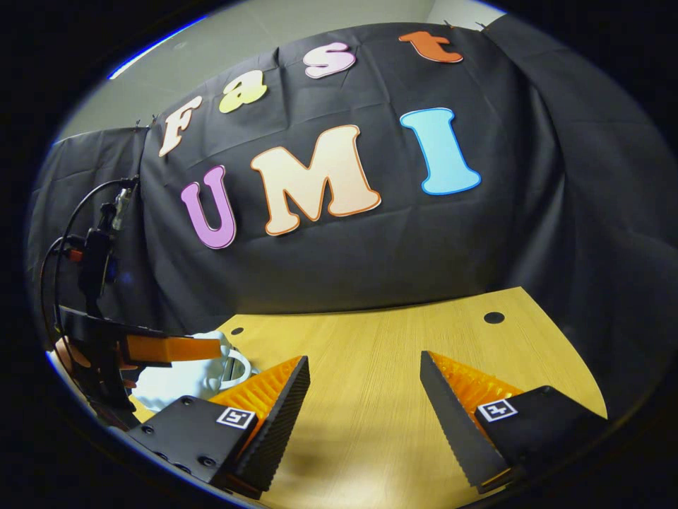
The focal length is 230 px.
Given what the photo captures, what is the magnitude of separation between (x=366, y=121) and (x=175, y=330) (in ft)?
4.776

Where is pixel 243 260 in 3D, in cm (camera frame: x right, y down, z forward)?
(-36.6, 2.3, 80.9)

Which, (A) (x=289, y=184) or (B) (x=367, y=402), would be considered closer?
(B) (x=367, y=402)

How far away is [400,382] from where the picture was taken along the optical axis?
39.3cm

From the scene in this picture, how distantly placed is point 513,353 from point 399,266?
0.431 metres

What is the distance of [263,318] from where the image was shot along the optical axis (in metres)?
0.884

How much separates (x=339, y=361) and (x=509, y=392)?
20.33 inches

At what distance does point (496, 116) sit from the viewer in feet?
1.508

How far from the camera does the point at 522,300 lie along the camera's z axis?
0.499m

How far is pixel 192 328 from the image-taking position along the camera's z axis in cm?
100.6

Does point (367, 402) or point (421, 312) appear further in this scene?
point (421, 312)

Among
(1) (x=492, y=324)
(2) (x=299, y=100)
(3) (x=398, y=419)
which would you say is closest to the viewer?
(3) (x=398, y=419)

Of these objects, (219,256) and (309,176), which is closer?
(309,176)

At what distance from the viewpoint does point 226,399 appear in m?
0.084

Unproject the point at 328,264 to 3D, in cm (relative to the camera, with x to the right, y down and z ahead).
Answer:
(-3.3, 3.7, 72.6)

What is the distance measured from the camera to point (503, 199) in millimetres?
522

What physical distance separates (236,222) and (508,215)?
92.3 cm

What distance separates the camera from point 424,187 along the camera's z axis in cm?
58.8

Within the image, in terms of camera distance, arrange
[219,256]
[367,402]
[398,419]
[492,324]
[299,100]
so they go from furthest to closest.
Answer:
1. [219,256]
2. [299,100]
3. [492,324]
4. [367,402]
5. [398,419]

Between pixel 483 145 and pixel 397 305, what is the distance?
2.136 feet

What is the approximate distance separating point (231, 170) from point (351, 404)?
908 mm

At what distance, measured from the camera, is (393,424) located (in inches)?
11.18

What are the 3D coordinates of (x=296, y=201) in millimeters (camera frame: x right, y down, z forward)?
(-137, -194, 702)
